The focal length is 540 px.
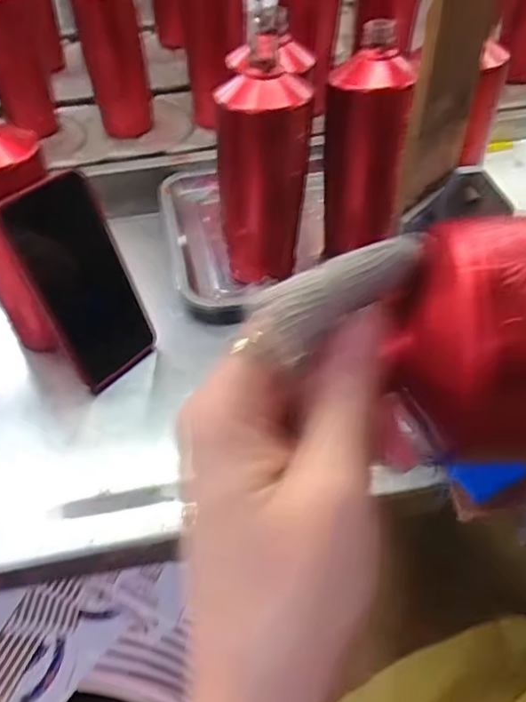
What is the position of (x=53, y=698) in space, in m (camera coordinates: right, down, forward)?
(-0.207, 0.344, 0.521)

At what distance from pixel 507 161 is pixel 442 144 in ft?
1.257

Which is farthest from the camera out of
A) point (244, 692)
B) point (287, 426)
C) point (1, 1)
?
point (1, 1)

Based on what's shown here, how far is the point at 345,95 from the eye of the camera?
450 millimetres

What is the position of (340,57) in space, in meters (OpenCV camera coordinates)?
(0.125, -0.479, 0.890)

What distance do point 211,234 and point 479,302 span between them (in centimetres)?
46.4

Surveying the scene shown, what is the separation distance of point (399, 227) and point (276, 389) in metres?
0.351

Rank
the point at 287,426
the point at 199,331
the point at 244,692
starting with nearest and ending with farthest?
the point at 244,692 → the point at 287,426 → the point at 199,331

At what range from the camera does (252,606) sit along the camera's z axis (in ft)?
0.454

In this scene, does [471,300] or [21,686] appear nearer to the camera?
[471,300]

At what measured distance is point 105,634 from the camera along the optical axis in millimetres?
551

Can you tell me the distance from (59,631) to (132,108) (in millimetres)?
643

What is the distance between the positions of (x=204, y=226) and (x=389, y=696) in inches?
18.83

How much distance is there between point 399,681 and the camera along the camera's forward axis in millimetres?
421

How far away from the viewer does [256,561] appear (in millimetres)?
142

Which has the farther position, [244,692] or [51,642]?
[51,642]

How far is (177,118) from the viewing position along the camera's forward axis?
0.787 m

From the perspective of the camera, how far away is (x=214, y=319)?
509mm

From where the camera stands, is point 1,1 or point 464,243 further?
point 1,1

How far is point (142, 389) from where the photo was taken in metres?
0.462

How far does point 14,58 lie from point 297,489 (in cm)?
71.5

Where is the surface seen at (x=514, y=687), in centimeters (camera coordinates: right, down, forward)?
(18.4, 24.7, 41.4)

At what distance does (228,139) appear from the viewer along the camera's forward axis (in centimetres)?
44.0
